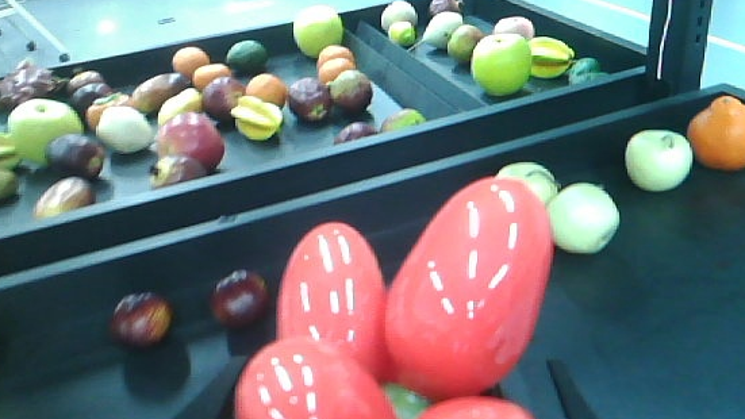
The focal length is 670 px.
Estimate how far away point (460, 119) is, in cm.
100.3
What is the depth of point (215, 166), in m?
1.080
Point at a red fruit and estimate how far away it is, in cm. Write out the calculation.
Pixel: (467, 289)
Opposite edges: (405, 259), (537, 315)
Size in the image = sqrt((537 - 405)**2 + (315 - 259)**2) = 143 px
True size ~ 2.5 cm
Distance = focal length * true size / size in the image = 670 * 2.5 / 143 = 11.7 cm
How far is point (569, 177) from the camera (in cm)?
96.6
